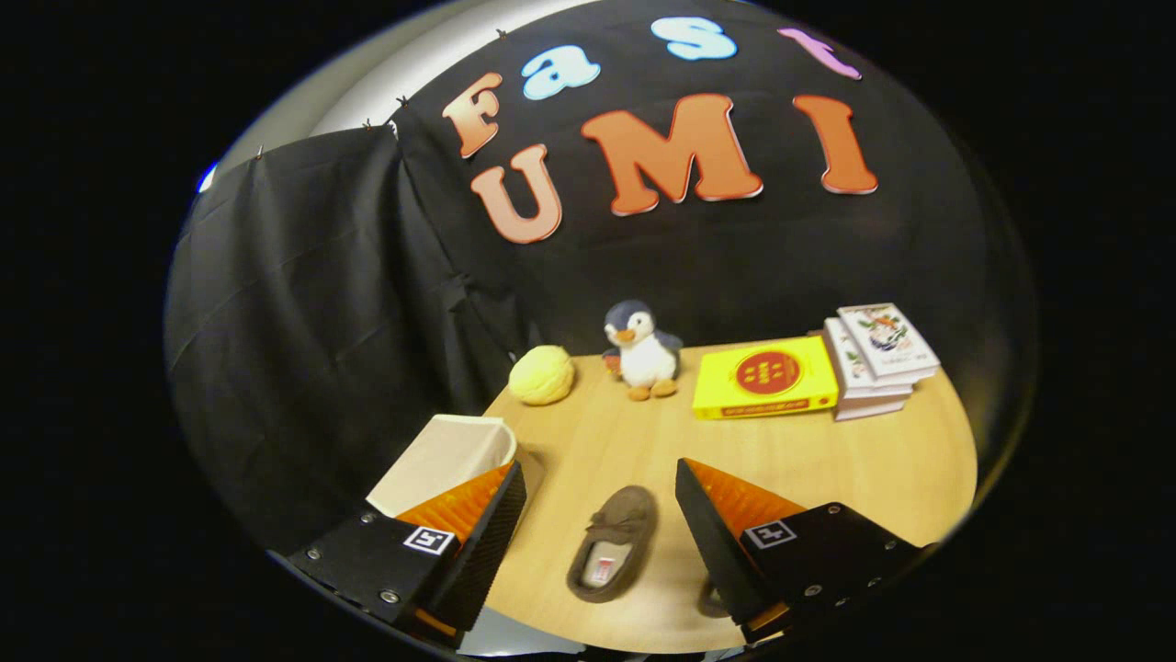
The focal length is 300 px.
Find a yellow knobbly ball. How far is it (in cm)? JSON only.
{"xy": [542, 373], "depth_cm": 70.4}
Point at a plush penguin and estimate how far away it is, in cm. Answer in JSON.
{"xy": [642, 351], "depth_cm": 62.9}
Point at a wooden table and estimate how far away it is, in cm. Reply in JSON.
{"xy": [827, 460], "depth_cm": 35.3}
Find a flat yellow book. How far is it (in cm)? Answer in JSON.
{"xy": [765, 376], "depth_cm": 52.3}
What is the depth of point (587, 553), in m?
0.358
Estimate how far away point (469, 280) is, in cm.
103.7
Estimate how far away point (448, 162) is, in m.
0.742
